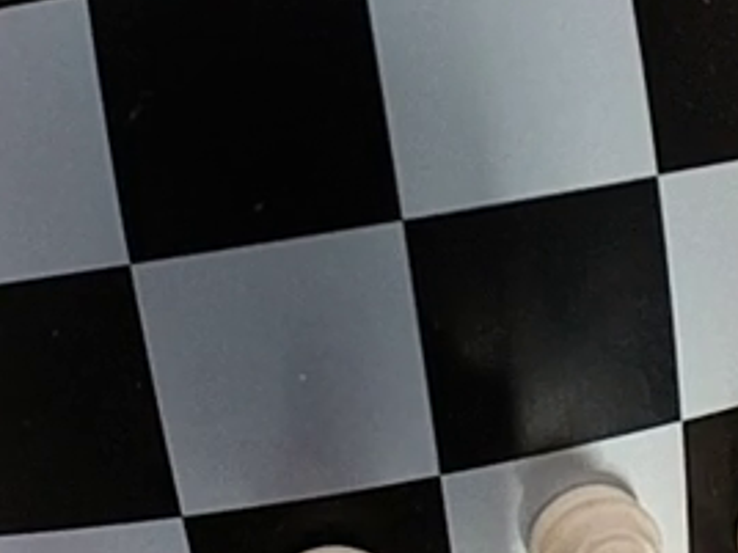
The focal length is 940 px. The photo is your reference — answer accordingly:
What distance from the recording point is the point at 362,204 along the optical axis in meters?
0.106

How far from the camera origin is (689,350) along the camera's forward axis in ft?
0.372

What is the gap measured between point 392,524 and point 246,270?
1.42 inches

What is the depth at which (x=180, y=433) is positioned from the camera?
4.29 inches

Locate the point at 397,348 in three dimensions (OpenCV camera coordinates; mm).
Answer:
(3, 8, 110)

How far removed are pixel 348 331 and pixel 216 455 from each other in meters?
0.022

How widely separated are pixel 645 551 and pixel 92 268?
0.072 meters

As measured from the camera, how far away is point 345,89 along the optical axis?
0.104 meters

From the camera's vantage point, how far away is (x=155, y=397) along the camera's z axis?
10.8cm

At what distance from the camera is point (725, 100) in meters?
0.109

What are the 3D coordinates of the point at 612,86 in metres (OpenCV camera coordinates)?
(0.029, -0.022, 0.107)

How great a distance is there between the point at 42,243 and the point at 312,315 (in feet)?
0.106

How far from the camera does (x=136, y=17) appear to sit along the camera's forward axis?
0.330 ft

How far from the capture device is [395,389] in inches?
4.34

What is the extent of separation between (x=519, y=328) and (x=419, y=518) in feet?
0.087

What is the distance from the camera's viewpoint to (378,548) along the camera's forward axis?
11.4 centimetres

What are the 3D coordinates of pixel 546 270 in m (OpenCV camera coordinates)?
(0.021, 0.000, 0.110)

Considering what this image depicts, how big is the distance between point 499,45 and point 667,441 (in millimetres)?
54
